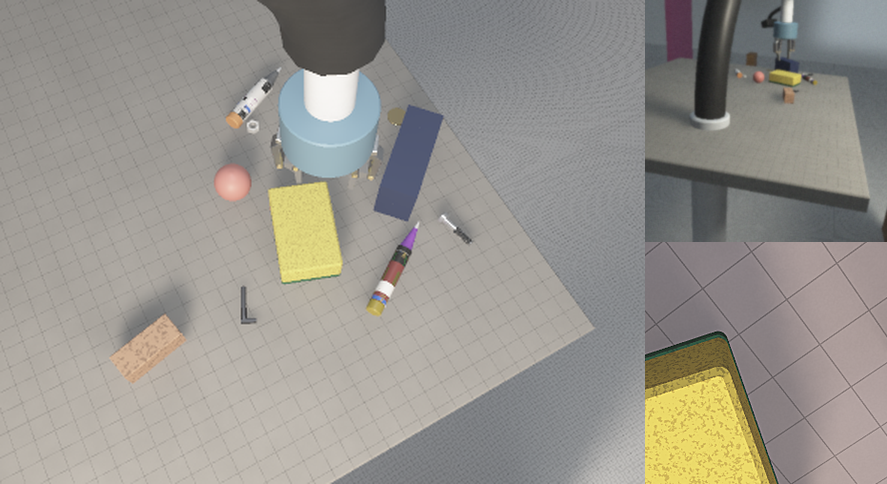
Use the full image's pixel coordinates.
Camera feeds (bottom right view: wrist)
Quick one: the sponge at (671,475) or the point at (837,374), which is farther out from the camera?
The point at (837,374).
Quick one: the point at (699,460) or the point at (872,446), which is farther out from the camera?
The point at (872,446).
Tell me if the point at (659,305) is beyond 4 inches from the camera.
Yes.
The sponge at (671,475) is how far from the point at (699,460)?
Roughly 0.4 inches.
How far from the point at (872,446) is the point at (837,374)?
Roughly 1.2 inches.
